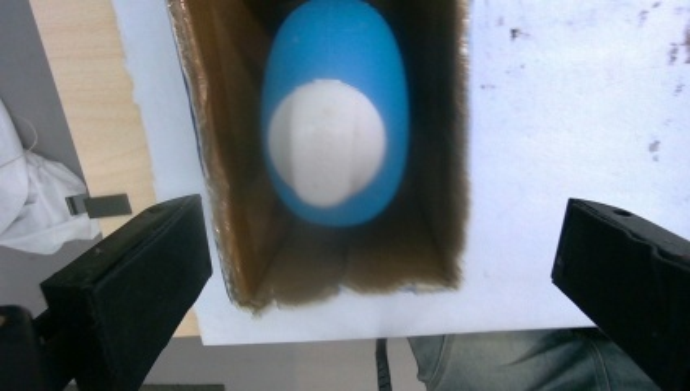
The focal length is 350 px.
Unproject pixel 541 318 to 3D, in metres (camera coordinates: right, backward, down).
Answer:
(0.179, -0.322, 0.113)

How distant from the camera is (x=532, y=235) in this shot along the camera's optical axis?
0.988 ft

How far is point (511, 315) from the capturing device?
32.2 centimetres

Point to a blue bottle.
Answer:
(336, 114)

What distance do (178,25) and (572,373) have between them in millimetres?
574

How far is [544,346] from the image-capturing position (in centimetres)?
47.5

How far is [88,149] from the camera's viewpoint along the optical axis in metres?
0.326

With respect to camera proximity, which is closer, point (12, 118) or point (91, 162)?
point (91, 162)

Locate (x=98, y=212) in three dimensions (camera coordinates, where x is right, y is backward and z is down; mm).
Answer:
(-242, -343, 16)

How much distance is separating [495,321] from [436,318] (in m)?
0.054

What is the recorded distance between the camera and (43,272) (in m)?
1.126

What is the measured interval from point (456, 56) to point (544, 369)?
1.638 feet

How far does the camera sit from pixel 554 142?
280 mm

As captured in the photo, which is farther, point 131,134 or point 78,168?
point 78,168

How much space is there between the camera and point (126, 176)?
0.331 meters

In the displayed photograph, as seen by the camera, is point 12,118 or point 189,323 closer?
point 189,323

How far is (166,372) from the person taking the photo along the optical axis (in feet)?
3.831

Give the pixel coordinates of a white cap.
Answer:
[326, 142]
